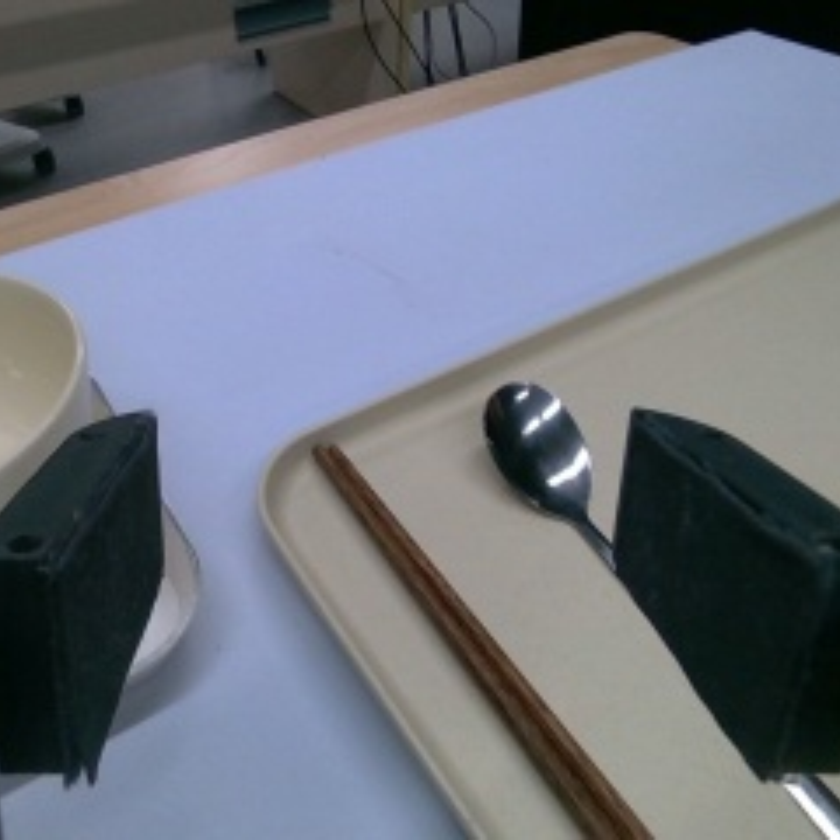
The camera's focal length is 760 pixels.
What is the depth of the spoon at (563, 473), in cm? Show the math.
Real span ≈ 2.5 cm
Edge pixels: (524, 494), (589, 461)
Span in the image = √((589 − 524)² + (494 − 461)²) = 73 px
Distance = focal length × real span / span in the image = 760 × 2.5 / 73 = 26.0 cm
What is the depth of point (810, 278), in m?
0.34
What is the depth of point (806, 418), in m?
0.28
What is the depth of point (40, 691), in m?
0.07
